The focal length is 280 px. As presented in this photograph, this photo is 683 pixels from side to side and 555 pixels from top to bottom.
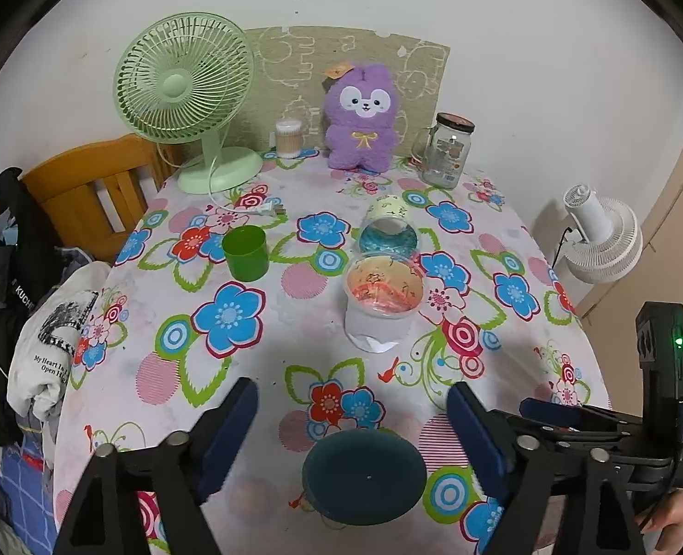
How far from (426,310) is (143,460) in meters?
0.30

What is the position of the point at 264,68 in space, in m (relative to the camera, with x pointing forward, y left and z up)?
(0.436, 0.154, 0.420)

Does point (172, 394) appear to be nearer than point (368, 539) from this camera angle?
No

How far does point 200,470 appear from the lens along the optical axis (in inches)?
2.31

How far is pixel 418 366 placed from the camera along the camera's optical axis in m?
0.27

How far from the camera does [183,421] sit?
209 millimetres

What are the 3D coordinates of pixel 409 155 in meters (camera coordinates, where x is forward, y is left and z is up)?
(0.603, -0.154, 0.287)

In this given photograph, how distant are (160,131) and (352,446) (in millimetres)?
463

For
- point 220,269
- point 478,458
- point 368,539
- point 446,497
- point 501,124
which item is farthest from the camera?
point 501,124

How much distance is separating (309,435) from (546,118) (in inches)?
32.77

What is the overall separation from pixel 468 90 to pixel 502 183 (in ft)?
0.95

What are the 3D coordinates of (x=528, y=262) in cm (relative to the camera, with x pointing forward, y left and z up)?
(39.6, -30.8, 3.2)

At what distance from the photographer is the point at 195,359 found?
25.3 cm

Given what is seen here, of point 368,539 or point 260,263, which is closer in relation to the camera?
point 368,539

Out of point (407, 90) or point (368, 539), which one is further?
point (407, 90)

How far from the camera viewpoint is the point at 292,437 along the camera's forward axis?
213 mm

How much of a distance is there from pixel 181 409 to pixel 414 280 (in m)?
0.26

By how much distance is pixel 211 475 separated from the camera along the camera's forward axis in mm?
62

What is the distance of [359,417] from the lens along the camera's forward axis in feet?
0.76

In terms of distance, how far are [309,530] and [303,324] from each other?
202mm

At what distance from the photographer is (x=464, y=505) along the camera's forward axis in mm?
172

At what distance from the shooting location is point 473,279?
1.164 feet

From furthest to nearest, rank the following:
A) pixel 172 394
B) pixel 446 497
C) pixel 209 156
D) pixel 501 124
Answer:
pixel 501 124
pixel 209 156
pixel 172 394
pixel 446 497
